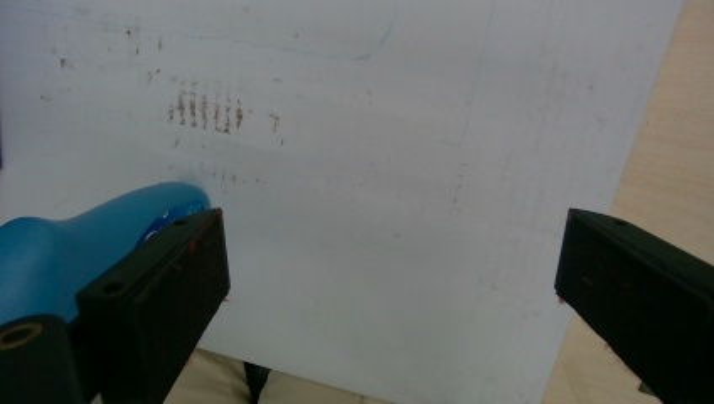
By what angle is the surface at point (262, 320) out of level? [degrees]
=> 0
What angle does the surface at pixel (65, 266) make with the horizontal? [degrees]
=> 82
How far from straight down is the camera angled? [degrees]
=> 14
